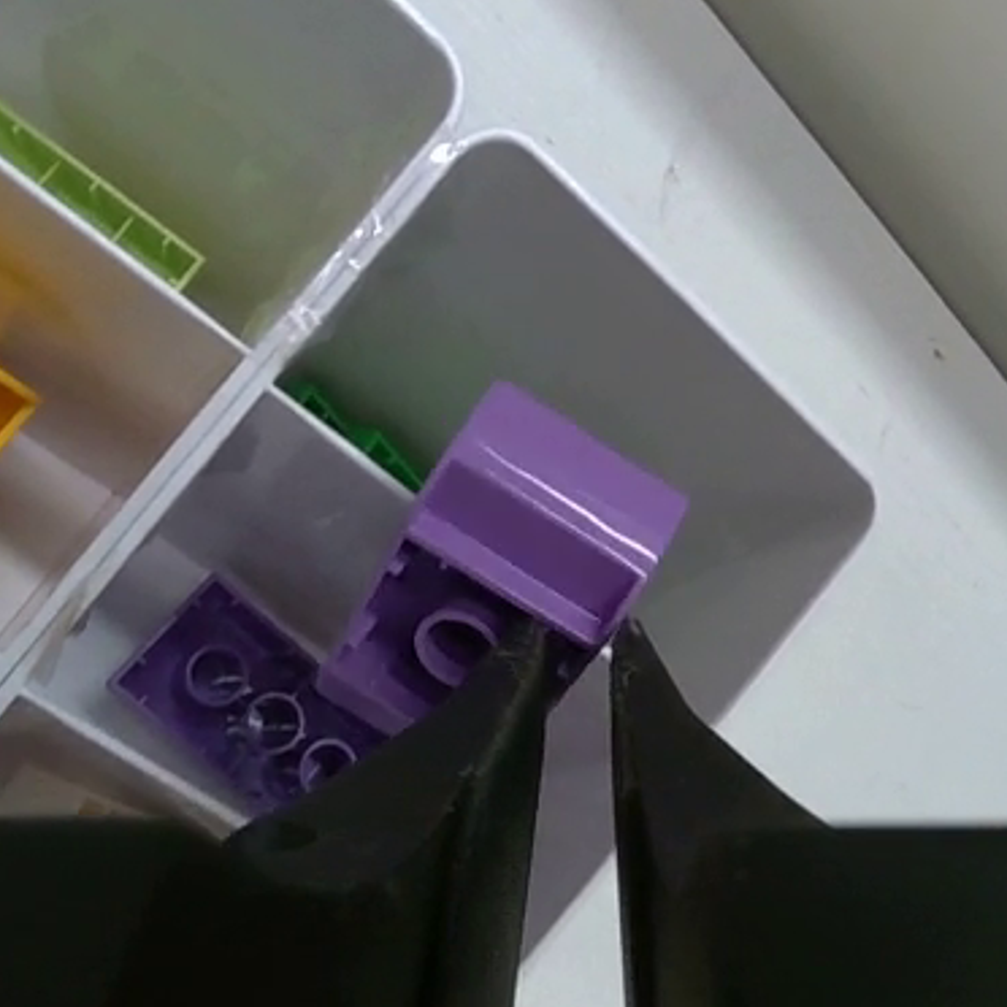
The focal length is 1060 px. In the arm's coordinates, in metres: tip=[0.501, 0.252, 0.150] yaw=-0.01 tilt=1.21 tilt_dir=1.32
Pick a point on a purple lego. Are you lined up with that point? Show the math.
Purple lego: at (540, 523)
Where the gripper would land if lowered vertically: (575, 645)
Error right in the image ≈ -0.011 m
Error up in the image ≈ 0.014 m
Image right, in the arm's axes = (cos(yaw), sin(yaw)) = (cos(-0.01), sin(-0.01)) = (1.000, -0.010)
Image up, in the arm's axes = (-sin(yaw), cos(yaw)) = (0.010, 1.000)
Move = error right · image right + error up · image up = -0.011 · (1.000, -0.010) + 0.014 · (0.010, 1.000) = (-0.011, 0.014) m
Goal = tip + move = (0.501, 0.252) + (-0.011, 0.014) = (0.490, 0.266) m
Distance to move = √((-0.011)² + 0.014²) = 0.018 m
Lined up (within 0.02 m)? 0.018 < 0.02, so yes
